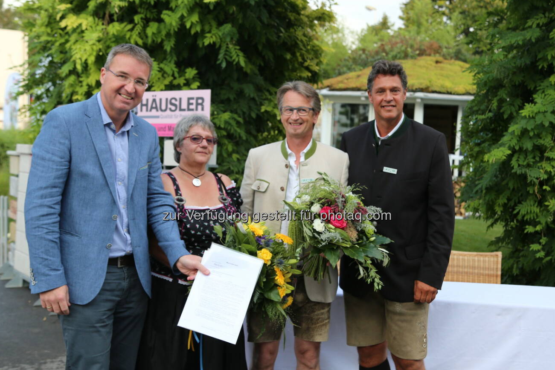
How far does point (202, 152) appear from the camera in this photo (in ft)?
10.2

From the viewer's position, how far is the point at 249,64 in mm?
5926

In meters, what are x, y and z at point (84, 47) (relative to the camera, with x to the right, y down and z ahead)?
(-2.25, -1.60, 5.83)

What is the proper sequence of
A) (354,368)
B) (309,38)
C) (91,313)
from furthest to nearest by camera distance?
(309,38)
(354,368)
(91,313)

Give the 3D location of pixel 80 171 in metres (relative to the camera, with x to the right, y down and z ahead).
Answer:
(-0.95, -0.07, 2.43)

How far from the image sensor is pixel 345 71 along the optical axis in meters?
23.3

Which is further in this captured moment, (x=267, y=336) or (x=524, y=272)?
(x=524, y=272)

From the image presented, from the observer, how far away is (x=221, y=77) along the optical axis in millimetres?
6111

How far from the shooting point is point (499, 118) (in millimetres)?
5049

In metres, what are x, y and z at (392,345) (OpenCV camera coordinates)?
(0.71, 0.99, 3.08)

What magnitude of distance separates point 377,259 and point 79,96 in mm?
4567

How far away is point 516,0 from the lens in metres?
4.70

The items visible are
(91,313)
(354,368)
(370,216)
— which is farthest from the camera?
(354,368)

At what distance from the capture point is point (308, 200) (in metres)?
2.82

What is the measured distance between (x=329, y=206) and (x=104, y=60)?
4.26 m

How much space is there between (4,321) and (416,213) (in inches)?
190

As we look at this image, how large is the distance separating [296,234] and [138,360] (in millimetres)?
1158

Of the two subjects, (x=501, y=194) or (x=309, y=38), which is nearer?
(x=501, y=194)

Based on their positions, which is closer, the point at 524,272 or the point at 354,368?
the point at 354,368

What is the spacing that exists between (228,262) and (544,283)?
3.60 m

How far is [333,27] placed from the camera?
289 inches

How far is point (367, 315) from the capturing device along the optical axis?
322cm

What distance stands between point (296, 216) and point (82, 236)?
1136mm
